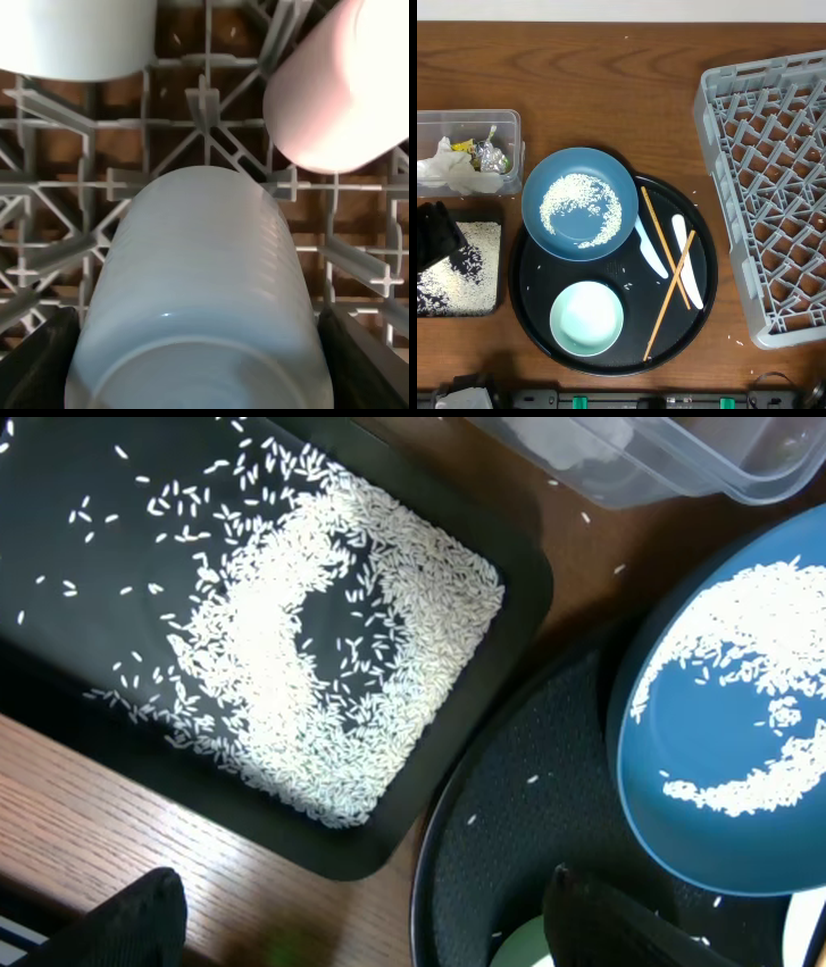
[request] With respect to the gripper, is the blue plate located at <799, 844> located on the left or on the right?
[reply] right
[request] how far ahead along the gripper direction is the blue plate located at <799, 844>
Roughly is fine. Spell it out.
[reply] six inches
